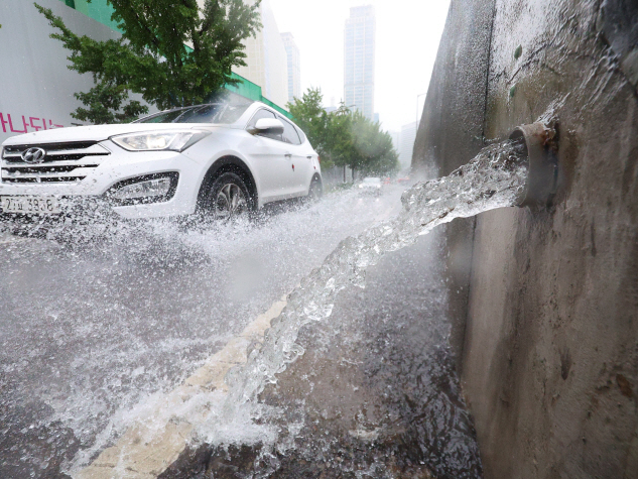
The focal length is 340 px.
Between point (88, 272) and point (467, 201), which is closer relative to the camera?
point (467, 201)

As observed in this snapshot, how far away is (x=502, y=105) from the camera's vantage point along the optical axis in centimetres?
165

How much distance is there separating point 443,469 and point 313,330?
120cm

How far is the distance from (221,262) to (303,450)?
93.1 inches

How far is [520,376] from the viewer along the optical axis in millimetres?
1076

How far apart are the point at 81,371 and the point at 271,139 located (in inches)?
152

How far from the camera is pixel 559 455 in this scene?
0.81 m

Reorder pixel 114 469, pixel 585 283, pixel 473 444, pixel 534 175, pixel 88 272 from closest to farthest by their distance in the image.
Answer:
pixel 585 283 → pixel 534 175 → pixel 114 469 → pixel 473 444 → pixel 88 272

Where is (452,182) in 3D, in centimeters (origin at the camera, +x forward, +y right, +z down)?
(162, 63, -27)

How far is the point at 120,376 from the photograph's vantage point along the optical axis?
1761mm

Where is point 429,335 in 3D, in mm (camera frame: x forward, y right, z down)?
(2365, 763, 664)

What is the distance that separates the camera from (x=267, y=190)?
4.65 metres

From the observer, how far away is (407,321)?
2.58m

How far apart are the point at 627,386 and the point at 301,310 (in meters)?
1.48

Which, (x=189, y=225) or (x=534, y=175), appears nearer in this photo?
(x=534, y=175)

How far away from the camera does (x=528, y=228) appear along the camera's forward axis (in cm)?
114

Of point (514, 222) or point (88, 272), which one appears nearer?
point (514, 222)

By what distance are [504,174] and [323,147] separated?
29.1 metres

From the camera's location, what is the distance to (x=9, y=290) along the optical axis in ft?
9.55

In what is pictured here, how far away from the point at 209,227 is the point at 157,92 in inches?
337

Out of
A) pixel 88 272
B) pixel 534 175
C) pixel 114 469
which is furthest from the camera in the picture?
pixel 88 272

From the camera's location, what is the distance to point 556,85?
3.38 ft

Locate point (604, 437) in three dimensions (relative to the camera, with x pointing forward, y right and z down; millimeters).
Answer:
(679, 554, 385)
